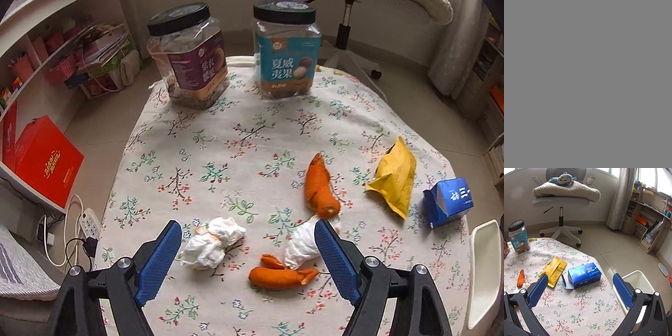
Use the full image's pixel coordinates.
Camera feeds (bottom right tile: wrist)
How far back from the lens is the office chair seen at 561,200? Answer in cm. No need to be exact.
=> About 47 centimeters.
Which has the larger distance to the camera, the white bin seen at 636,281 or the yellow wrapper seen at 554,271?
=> The white bin.
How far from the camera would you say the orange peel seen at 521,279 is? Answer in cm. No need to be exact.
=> About 20 centimeters.
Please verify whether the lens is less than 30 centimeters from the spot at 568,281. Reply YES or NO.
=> YES.
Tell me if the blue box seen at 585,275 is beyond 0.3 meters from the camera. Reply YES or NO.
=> NO.
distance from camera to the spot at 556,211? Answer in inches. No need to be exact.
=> About 41 inches.
